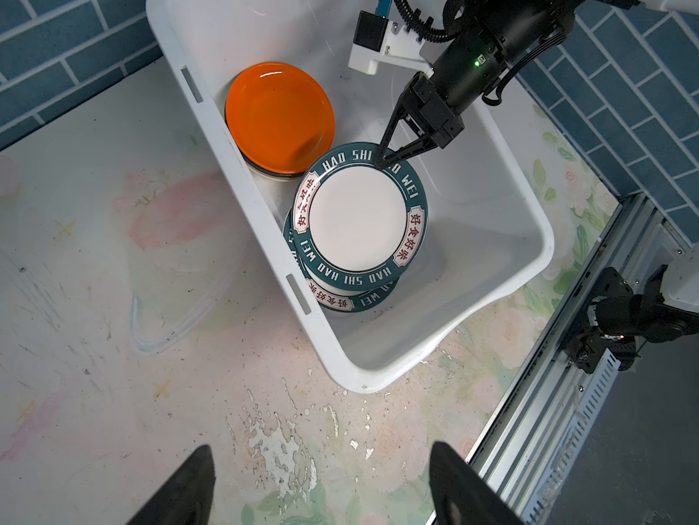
> What depth would a depth sensor at the camera report for point (2, 454)? Round it.
10 in
> What is the direct line distance between point (123, 234) and point (476, 127)? Round it.
18 in
> How far is it from the orange plate seen at (279, 118) over to the bin seen at (493, 190)? Round it.
12 in
